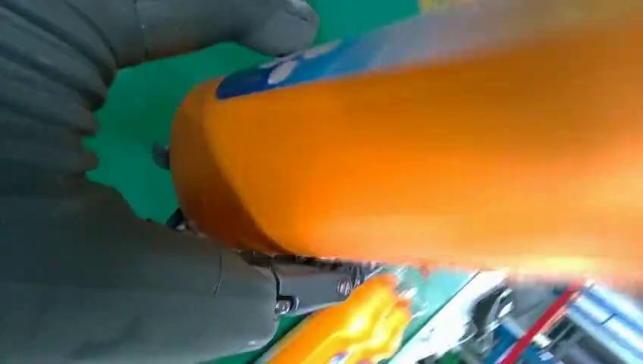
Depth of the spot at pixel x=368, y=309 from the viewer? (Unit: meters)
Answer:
The camera is 0.393m from the spot at pixel x=368, y=309.
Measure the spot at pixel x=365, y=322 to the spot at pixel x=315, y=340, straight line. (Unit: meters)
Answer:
~0.067m
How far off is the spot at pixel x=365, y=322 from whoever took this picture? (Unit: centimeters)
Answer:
Its depth is about 39.5cm.
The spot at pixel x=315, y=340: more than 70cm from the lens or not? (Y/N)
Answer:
N.
